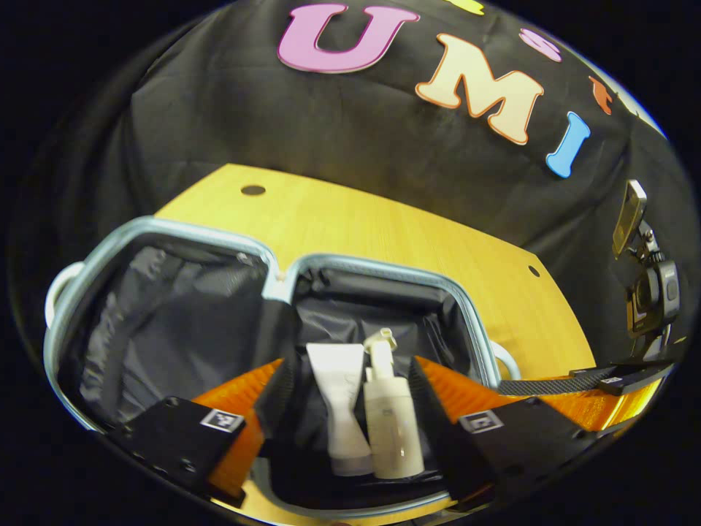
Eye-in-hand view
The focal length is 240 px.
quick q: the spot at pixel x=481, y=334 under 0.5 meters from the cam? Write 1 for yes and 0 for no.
1
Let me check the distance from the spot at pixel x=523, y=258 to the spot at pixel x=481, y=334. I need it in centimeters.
about 65.7 centimeters
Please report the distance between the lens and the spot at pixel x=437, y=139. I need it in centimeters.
about 48.1 centimeters
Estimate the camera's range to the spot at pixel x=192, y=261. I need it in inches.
about 9.3 inches
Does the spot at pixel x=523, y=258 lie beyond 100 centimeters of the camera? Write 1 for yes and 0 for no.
0
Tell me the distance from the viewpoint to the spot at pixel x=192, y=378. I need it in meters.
about 0.148 meters
